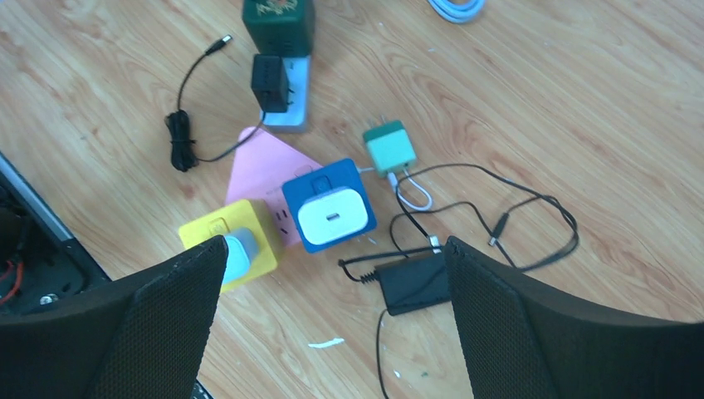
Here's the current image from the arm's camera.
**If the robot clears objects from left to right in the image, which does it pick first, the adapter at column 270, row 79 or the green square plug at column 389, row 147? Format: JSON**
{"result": "the adapter"}

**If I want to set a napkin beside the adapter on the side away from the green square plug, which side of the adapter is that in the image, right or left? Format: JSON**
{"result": "left"}

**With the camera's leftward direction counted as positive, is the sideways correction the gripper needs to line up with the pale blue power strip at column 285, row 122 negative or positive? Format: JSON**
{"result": "positive"}

